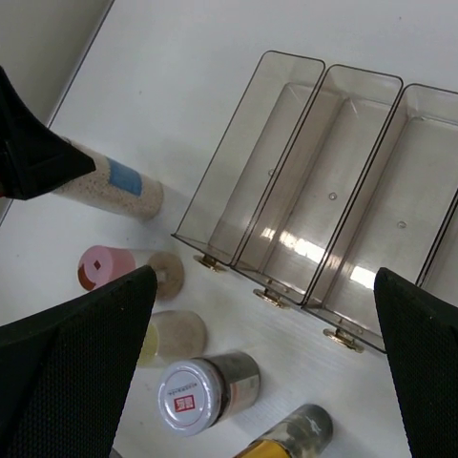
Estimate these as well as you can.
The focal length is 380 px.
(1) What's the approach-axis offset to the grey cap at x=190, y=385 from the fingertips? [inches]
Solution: About 0.7 in, forward only.
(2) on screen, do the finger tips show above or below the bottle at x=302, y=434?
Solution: In the photo, the finger tips are above the bottle at x=302, y=434.
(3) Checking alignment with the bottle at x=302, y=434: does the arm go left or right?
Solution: Right!
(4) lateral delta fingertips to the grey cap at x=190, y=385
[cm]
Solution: Estimate: 6.9 cm left.
